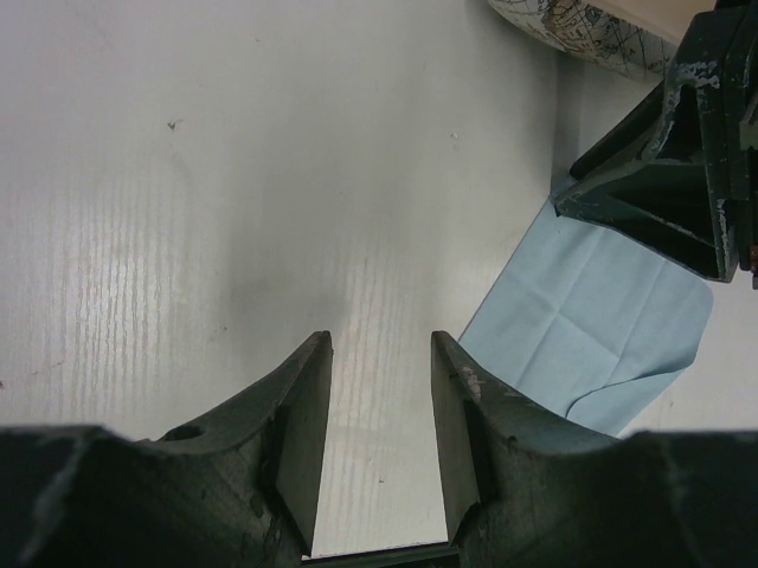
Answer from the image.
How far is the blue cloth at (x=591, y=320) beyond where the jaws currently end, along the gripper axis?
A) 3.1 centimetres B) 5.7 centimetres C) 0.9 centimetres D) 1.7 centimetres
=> B
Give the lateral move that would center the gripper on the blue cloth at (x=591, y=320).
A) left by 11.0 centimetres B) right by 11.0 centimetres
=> B
